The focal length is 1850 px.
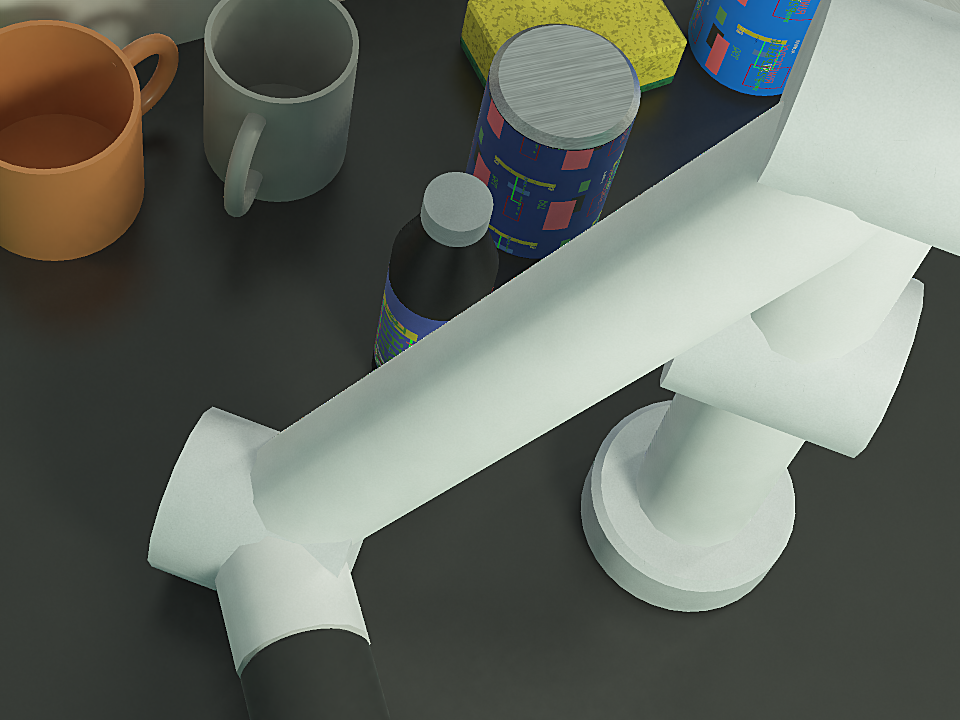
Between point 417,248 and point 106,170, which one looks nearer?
point 417,248

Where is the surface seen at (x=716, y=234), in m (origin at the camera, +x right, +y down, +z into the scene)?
(0.082, -0.043, 0.642)

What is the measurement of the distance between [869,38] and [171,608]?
1.422ft

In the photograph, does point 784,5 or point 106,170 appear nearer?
point 106,170

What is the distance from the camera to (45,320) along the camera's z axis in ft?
2.998

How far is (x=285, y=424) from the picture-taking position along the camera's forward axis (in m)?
0.905

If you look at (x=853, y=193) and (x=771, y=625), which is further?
(x=771, y=625)

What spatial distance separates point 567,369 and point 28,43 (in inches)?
14.56

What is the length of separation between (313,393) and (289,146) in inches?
4.85

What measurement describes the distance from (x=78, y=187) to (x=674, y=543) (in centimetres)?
32.7

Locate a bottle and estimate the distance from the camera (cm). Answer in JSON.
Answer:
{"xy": [437, 264], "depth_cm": 81.0}

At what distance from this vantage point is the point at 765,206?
62.9 centimetres

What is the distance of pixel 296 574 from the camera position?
2.562 feet

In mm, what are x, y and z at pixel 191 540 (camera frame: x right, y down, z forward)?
(-124, 77, 795)

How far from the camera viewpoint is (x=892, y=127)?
58.9 centimetres

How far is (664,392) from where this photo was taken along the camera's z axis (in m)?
0.942

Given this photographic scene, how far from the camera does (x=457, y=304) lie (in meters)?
0.825

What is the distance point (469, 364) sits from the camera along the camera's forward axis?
0.712 m
